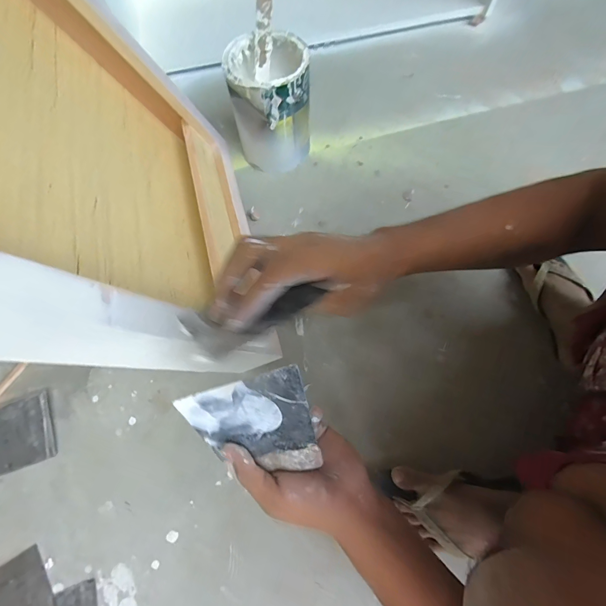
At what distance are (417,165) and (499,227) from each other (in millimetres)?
508

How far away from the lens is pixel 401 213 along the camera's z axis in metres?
0.693

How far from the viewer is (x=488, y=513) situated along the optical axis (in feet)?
1.415

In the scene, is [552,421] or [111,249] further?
[552,421]

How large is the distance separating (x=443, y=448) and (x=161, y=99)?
80.3 centimetres

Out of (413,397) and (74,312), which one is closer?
(74,312)

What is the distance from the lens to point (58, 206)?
349mm

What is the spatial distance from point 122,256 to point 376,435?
48.1cm

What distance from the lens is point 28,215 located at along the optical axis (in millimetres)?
314

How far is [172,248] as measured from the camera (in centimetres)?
51.0

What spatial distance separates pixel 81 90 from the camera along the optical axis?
1.499ft

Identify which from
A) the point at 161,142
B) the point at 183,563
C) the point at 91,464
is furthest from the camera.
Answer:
the point at 161,142

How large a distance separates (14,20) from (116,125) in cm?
14.5

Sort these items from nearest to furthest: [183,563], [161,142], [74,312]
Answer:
[74,312] → [183,563] → [161,142]

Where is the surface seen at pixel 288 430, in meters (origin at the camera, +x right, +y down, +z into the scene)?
(-0.012, 0.107, 0.264)

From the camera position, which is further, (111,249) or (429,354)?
(429,354)

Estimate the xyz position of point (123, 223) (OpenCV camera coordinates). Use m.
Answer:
(-0.247, -0.109, 0.434)

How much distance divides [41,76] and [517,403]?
0.856 meters

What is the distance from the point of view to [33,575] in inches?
18.35

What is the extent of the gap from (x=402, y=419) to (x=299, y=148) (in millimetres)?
600

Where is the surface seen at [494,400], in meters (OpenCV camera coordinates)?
(0.339, 0.172, 0.557)

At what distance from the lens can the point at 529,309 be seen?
58.5 cm

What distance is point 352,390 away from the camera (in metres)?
0.568
